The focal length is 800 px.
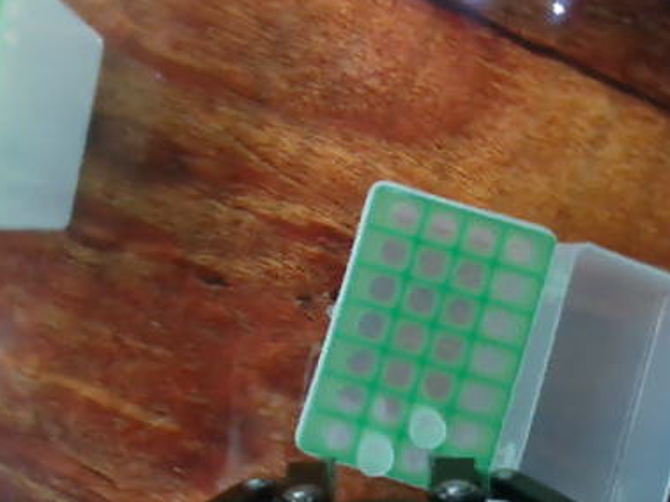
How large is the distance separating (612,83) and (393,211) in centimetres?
20.9

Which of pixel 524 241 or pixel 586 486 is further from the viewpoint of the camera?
pixel 586 486

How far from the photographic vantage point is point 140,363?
1.609 ft

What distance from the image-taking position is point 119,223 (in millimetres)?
491

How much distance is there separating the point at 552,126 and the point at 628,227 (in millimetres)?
77

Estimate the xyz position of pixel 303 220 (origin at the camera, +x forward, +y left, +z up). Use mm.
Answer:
(486, 19, 19)

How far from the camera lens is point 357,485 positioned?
0.476 meters

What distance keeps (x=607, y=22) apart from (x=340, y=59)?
0.165m

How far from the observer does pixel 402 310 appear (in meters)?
0.349

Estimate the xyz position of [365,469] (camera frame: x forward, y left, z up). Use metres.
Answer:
(0.331, -0.013, -0.090)

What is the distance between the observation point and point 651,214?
47.6cm

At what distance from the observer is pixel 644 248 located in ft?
1.561

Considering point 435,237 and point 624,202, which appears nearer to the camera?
point 435,237

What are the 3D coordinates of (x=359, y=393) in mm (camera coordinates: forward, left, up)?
(349, -11, -62)

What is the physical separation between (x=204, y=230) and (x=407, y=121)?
14.0cm

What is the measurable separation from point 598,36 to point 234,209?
246 millimetres

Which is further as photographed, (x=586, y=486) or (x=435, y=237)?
(x=586, y=486)

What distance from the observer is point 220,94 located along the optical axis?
0.489 metres

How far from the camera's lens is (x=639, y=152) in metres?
0.476

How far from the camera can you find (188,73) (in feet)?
1.607

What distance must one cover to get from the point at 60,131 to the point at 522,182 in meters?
0.266
